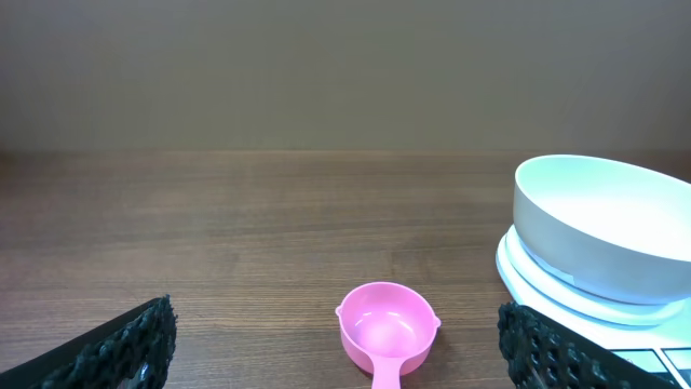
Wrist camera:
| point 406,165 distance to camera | 56.3 centimetres. |
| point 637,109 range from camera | 62.0 centimetres. |
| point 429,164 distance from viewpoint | 57.0 centimetres. |
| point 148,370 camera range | 8.4 centimetres. |
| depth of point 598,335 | 26.5 centimetres. |
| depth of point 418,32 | 53.1 centimetres. |
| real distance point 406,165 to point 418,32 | 20.3 centimetres. |
